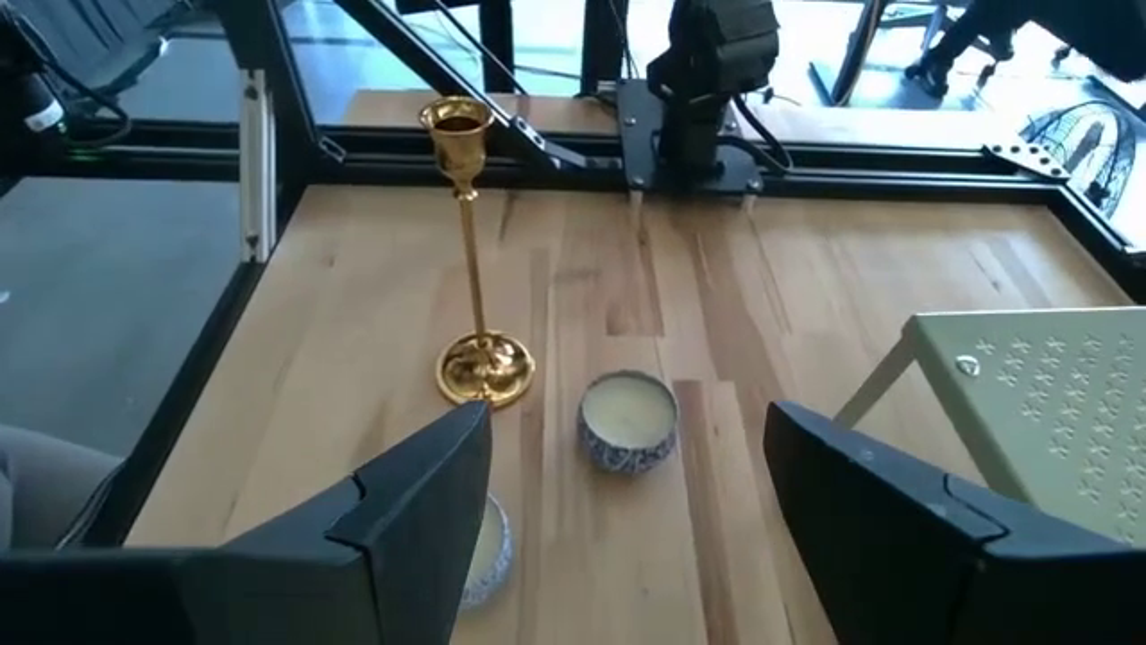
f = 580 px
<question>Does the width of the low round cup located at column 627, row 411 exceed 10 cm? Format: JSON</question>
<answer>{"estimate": false}</answer>
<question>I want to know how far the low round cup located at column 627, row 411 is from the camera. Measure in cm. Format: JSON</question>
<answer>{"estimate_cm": 35.0}</answer>
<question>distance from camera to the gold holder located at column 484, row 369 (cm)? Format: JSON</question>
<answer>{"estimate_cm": 38.8}</answer>
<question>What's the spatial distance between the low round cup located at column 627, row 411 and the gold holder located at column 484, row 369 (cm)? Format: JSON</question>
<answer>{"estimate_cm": 10.3}</answer>
